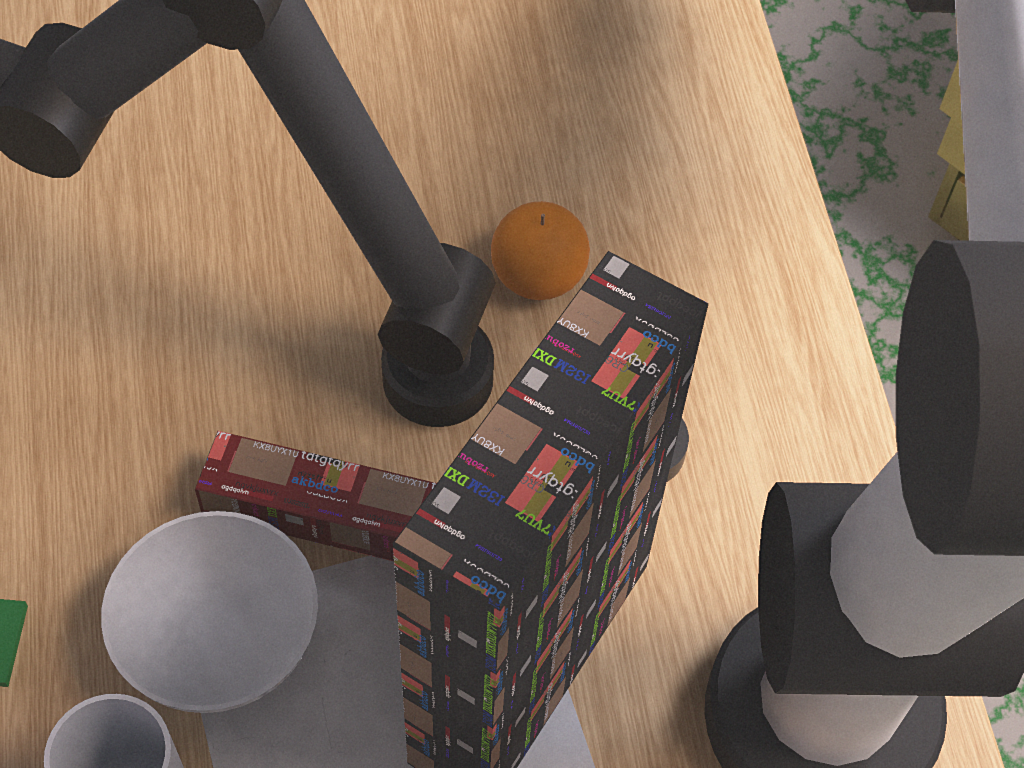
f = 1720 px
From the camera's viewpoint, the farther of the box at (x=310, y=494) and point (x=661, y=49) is point (x=661, y=49).
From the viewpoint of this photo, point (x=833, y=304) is 123 centimeters away.
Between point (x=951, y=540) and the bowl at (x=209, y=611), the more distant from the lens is the bowl at (x=209, y=611).
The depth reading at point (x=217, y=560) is 109 centimeters.
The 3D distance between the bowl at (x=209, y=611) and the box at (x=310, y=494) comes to 10 centimeters.
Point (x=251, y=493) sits 109 centimeters from the camera.
